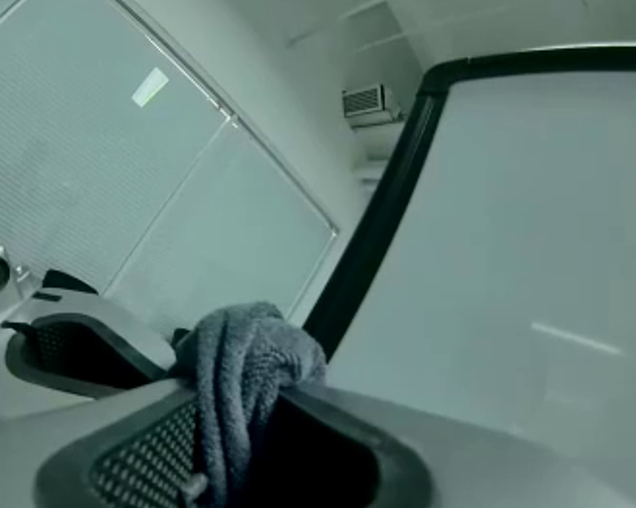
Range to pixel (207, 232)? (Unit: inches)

55

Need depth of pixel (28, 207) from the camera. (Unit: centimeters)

78

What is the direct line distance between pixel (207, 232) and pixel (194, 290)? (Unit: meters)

0.32

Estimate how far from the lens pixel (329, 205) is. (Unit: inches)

80

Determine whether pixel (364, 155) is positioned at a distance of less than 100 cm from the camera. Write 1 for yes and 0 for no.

0

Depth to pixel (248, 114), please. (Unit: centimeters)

142

